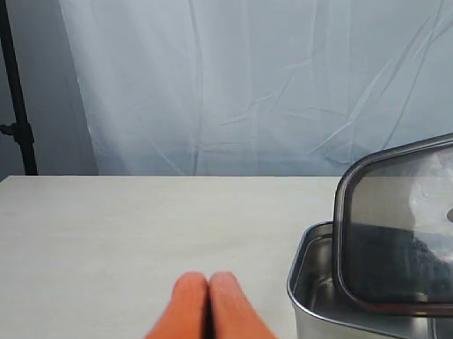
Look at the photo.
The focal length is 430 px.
<question>How far past the fingertips, in the pointing direction, is the box @ column 362, row 337? [centimeters]</question>
<answer>16.3</answer>
<question>how far up or down should you move the gripper, in its own frame, to line up on the box @ column 362, row 337? [centimeters] Count up as positive.</question>
<answer>-14.2</answer>
<question>left or right for the box @ column 362, row 337</question>
<answer>right</answer>
